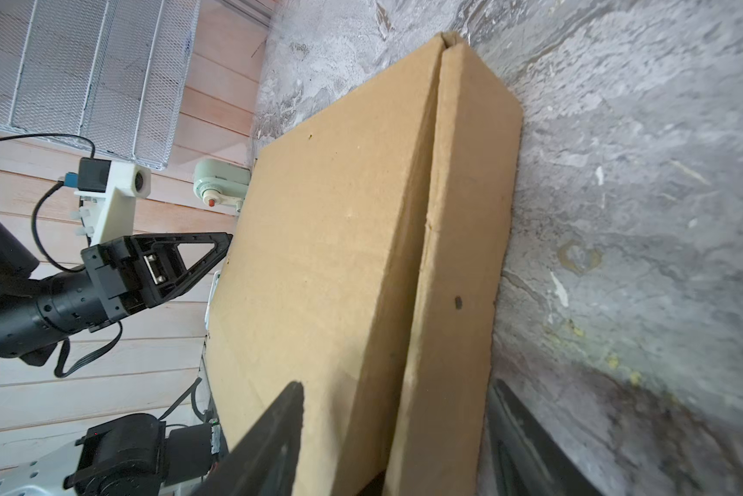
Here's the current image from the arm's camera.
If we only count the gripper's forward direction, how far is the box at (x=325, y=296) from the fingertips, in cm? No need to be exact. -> 4 cm from the fingertips.
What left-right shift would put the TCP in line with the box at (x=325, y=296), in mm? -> About 28 mm left.
